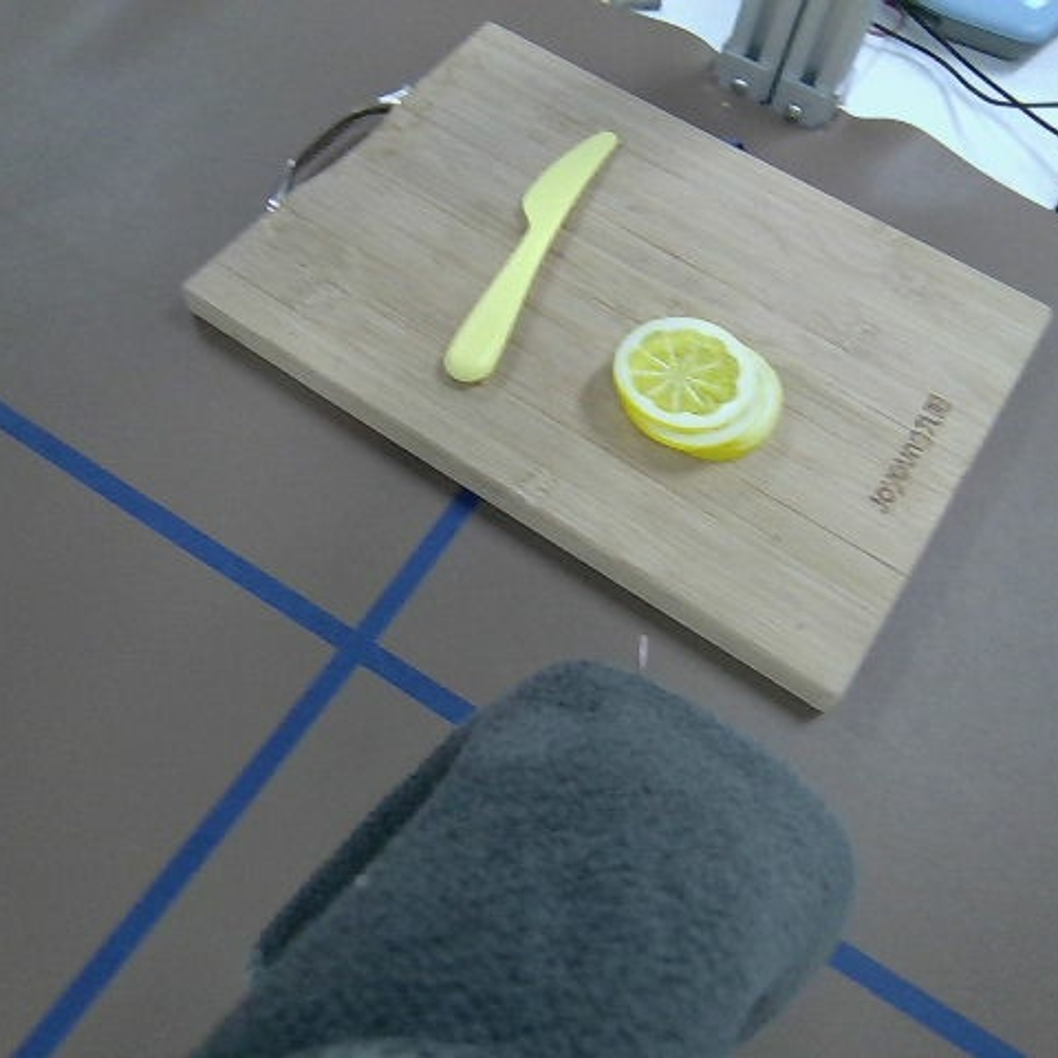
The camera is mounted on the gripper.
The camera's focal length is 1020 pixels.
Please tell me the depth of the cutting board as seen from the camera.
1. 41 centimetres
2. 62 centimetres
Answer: 1
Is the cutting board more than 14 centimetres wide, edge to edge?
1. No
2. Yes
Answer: 2
